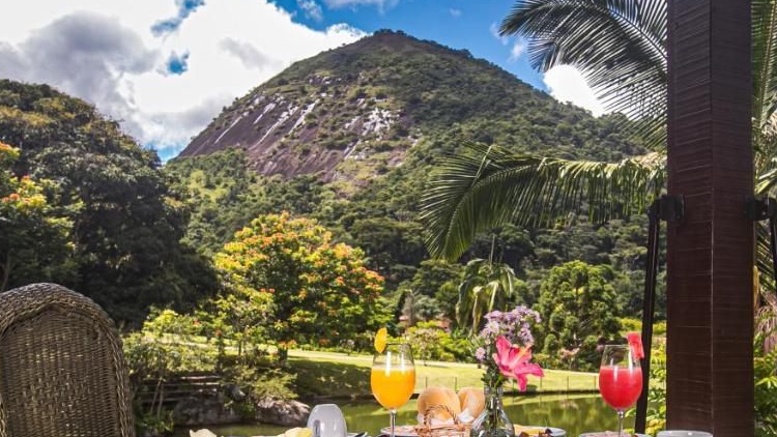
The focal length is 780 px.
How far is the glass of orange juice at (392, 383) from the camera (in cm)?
129.6
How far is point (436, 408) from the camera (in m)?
1.404
